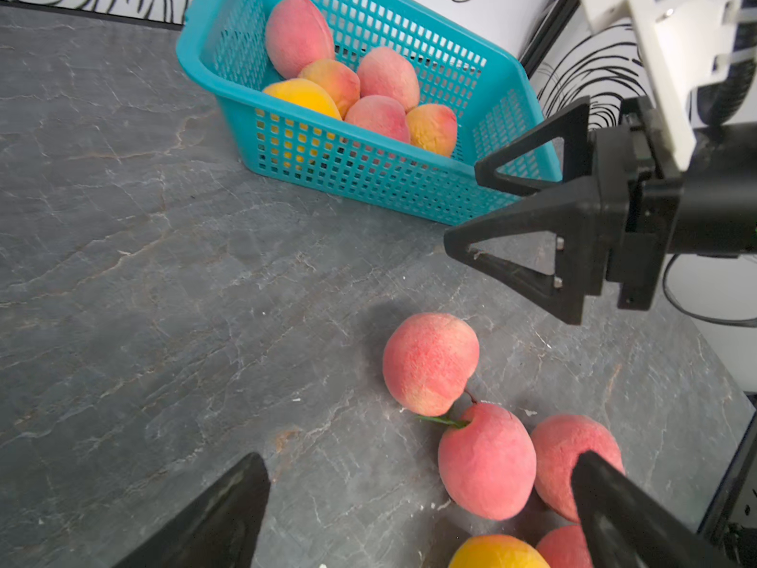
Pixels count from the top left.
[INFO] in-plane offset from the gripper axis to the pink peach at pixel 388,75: Left by 3.5 cm, up by 12.2 cm
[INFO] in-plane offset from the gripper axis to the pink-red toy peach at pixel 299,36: Left by 12.9 cm, up by 15.5 cm
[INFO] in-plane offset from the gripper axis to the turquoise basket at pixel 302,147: Left by 10.2 cm, up by 6.1 cm
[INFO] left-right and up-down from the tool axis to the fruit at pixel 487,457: Right by 4.7 cm, down by 11.2 cm
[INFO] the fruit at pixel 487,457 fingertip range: 14.9 cm
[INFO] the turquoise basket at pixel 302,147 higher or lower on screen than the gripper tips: Higher
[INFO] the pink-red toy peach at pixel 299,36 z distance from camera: 34.5 cm
